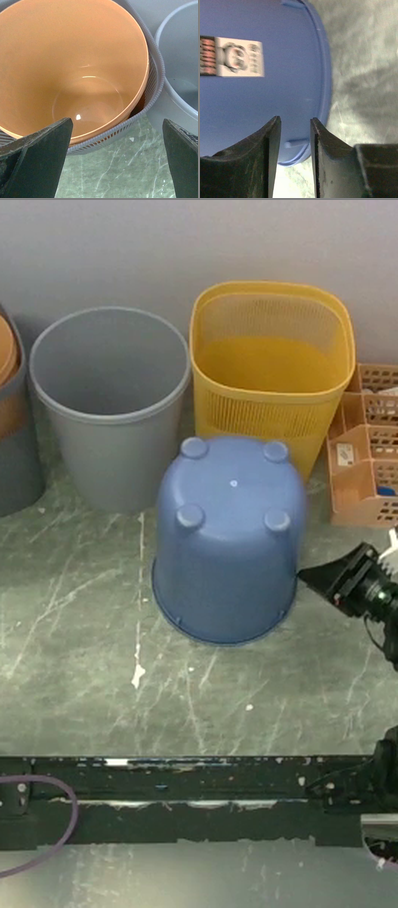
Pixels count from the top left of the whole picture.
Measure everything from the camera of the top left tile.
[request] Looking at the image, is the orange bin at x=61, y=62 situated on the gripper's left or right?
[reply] Left.
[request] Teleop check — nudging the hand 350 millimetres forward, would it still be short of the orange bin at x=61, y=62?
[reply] No.
